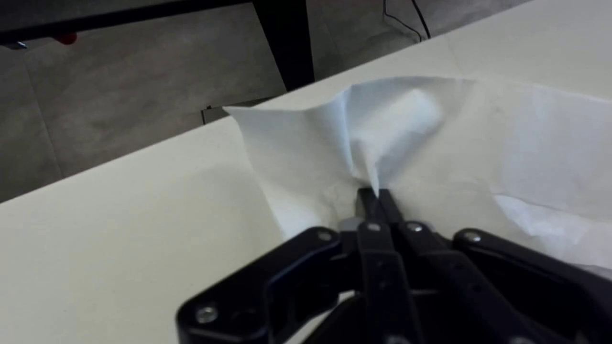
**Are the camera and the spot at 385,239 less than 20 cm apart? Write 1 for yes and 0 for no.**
1

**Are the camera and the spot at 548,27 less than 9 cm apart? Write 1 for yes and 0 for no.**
0

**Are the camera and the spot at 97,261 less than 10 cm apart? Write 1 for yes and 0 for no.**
0

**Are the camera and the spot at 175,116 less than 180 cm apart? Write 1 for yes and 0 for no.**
1

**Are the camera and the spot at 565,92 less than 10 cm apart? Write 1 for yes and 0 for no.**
0

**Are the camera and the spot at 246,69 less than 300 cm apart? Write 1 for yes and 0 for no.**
1

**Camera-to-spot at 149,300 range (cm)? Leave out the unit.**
17.7

